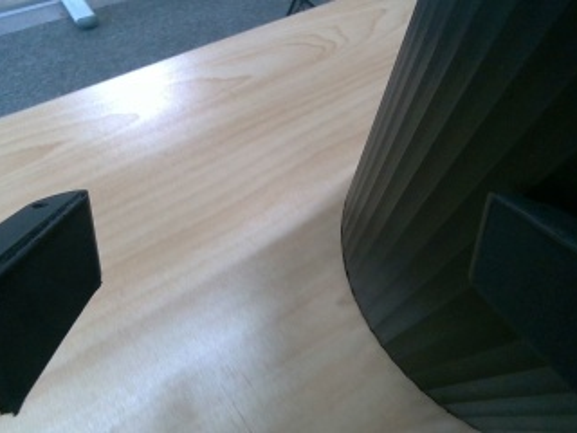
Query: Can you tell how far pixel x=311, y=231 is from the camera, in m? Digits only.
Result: 0.221
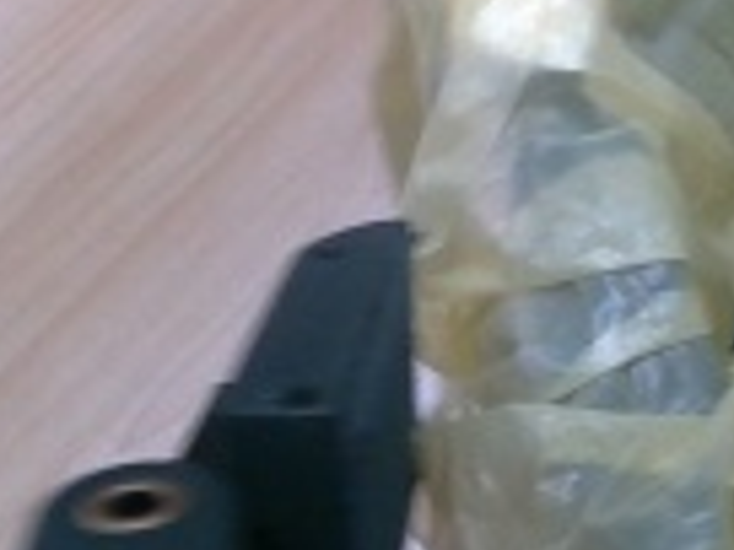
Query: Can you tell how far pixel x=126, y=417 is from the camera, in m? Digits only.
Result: 0.379
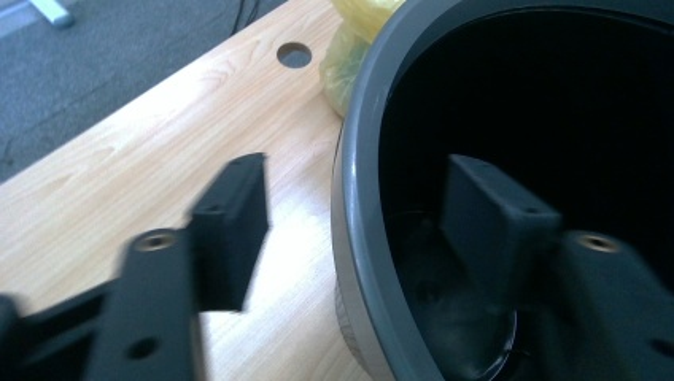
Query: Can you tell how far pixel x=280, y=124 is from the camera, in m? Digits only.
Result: 0.431
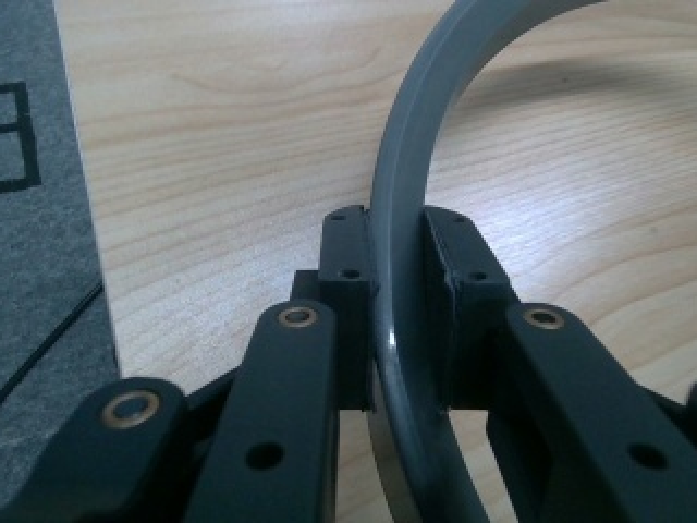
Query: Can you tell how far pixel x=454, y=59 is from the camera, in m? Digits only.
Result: 0.119
